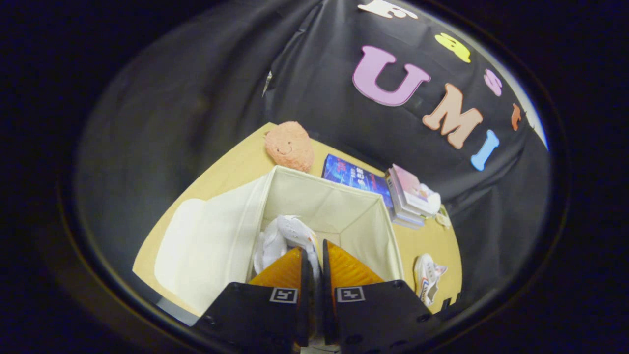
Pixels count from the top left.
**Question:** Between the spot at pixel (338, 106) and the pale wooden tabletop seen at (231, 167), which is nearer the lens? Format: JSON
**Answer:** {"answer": "pale wooden tabletop seen at (231, 167)"}

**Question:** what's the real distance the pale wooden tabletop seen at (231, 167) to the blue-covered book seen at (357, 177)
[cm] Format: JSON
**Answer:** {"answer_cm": 39.0}

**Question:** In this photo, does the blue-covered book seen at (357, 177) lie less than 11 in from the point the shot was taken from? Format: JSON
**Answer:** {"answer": false}

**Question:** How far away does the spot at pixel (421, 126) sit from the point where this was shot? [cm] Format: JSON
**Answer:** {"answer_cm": 62.3}

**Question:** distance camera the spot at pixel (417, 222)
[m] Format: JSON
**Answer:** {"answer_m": 0.488}

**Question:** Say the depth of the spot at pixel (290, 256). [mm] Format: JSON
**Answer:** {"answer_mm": 117}

